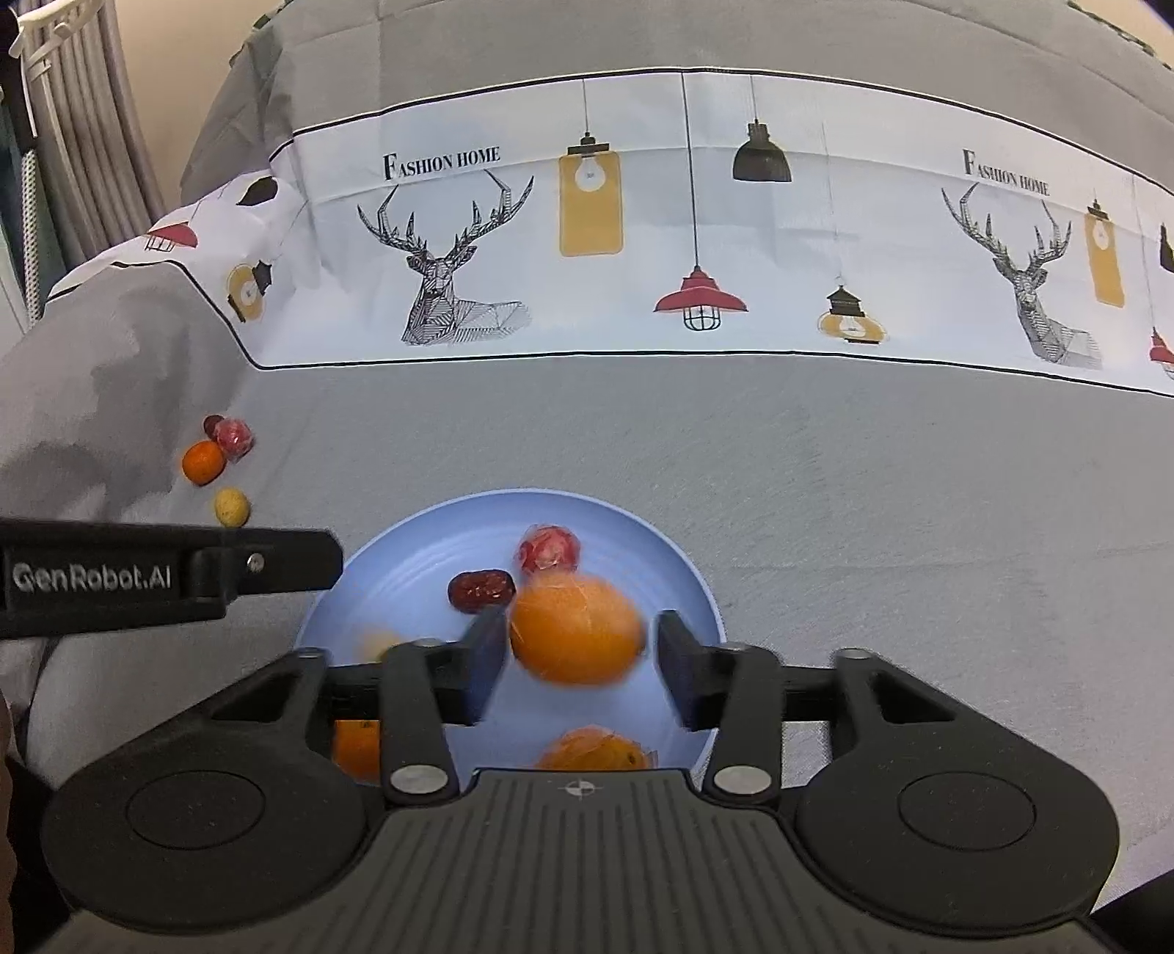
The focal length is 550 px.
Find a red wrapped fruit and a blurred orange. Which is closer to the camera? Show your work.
Red wrapped fruit: at (548, 550), depth ≈ 26.0 cm
Blurred orange: at (576, 630), depth ≈ 12.8 cm
Compare the depths: 12.8 < 26.0
Answer: blurred orange
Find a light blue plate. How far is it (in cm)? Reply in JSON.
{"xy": [660, 543], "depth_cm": 26.5}
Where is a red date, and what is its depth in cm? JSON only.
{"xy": [478, 590], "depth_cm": 26.0}
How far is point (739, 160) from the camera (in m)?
0.436
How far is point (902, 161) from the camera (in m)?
0.406
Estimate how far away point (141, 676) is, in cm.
24.2
